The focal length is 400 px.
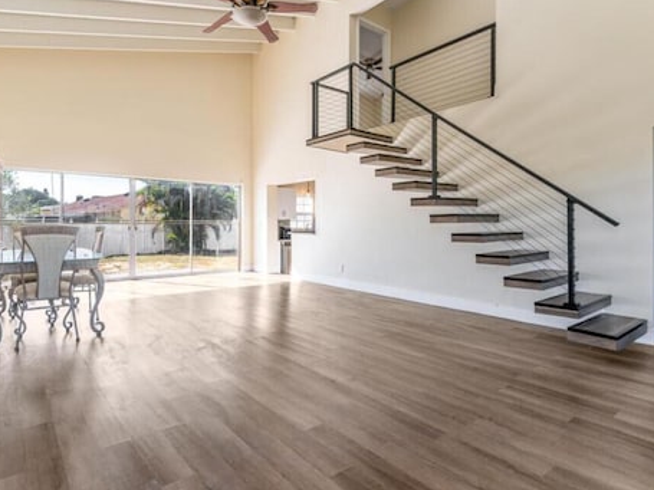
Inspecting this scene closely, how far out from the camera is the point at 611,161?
4.19 m

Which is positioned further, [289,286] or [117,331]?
[289,286]

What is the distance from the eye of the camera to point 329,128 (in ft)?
22.7

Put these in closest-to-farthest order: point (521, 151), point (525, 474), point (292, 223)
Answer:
point (525, 474) → point (521, 151) → point (292, 223)

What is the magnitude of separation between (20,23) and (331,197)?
5231 millimetres

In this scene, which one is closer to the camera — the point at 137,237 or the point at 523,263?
the point at 523,263

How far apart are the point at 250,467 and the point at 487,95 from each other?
553 centimetres

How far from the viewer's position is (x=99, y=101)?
6.61m

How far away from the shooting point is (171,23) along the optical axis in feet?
18.9

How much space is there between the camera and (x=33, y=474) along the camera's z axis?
1654 millimetres

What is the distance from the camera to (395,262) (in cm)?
611

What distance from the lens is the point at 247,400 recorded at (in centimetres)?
250

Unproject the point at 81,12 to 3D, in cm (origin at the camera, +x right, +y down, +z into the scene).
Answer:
(-327, -310, 488)

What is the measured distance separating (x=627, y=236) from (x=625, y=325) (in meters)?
0.85

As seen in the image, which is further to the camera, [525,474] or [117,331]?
[117,331]

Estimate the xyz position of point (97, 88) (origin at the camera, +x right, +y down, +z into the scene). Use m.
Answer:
(-4.07, -2.77, 6.58)

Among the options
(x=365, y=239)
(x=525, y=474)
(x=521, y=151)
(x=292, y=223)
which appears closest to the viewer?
(x=525, y=474)

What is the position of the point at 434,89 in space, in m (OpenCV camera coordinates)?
(1.66, -2.46, 6.50)

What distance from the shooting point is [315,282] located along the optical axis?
7443 mm

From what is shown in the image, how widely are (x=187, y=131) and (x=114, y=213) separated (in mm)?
2184

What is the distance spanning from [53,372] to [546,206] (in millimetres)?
4917

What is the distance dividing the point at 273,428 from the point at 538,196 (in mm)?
3923

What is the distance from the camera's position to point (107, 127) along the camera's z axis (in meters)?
6.72
